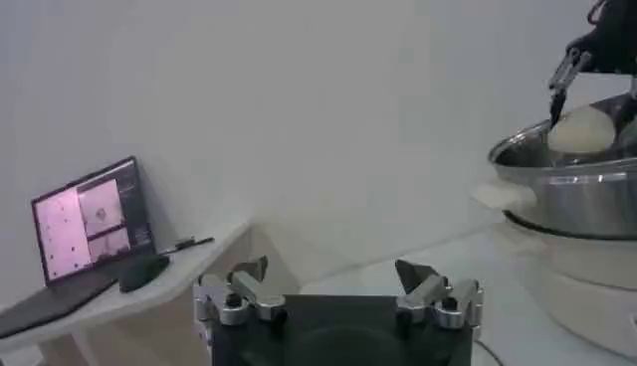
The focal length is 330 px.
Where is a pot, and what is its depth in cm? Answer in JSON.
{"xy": [573, 201], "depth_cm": 31.0}
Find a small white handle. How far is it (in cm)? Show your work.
Pixel: (501, 195)
Endpoints: (477, 188), (535, 204)
Size in pixels = sqrt((535 - 477)**2 + (204 - 188)**2) = 60 px
True size ~ 7.1 cm
Distance from the camera = focal length * true size / size in pixels = 330 * 7.1 / 60 = 39.0 cm
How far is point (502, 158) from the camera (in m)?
0.462
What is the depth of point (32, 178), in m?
0.929
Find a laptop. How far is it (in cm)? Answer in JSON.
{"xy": [90, 216], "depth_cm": 86.5}
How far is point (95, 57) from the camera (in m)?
0.823
